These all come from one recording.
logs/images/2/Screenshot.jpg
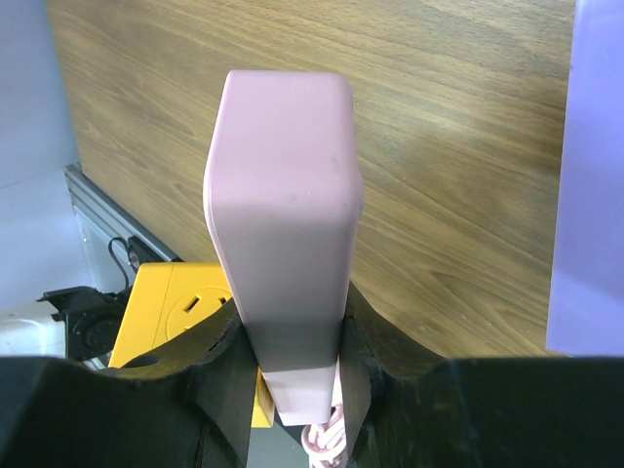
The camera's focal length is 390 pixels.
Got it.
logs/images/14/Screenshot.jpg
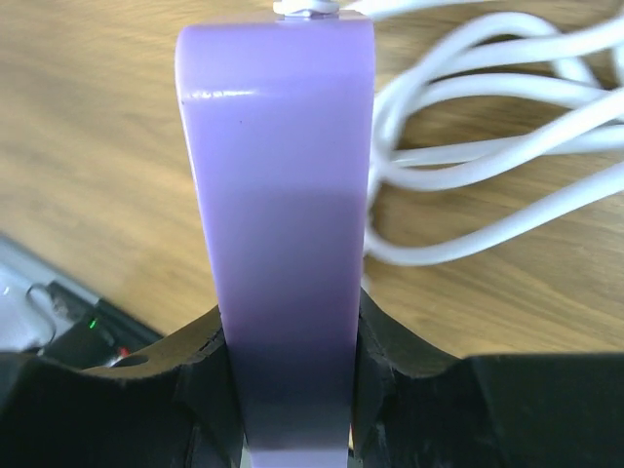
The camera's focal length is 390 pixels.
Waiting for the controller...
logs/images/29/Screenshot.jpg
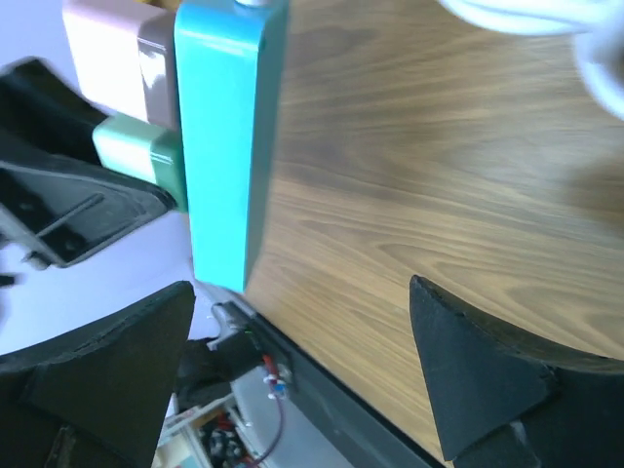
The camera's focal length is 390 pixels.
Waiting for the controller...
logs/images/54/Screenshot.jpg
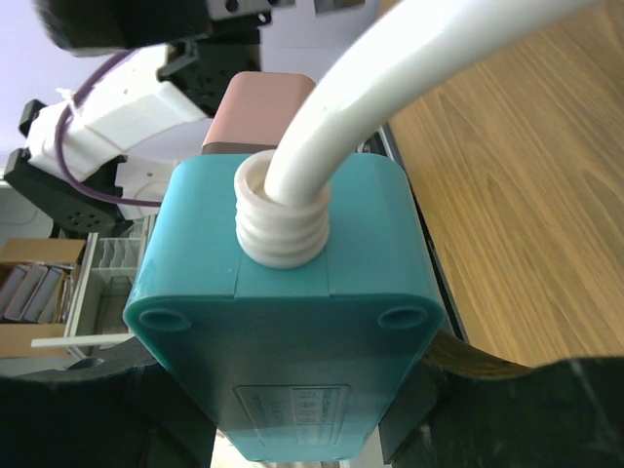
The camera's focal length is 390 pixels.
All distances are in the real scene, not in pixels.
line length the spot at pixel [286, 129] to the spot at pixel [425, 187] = 35.9 cm
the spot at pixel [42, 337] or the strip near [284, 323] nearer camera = the strip near [284, 323]
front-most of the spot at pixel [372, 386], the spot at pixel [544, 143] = the spot at pixel [372, 386]
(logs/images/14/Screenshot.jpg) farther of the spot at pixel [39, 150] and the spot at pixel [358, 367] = the spot at pixel [39, 150]
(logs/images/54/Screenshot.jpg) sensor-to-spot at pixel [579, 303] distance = 23.8 cm
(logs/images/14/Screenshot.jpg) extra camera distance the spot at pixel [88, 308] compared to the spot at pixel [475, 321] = 27.0 cm
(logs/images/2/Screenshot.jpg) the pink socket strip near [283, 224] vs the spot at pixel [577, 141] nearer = the pink socket strip near [283, 224]
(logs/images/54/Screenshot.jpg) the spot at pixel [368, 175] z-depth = 7.1 cm
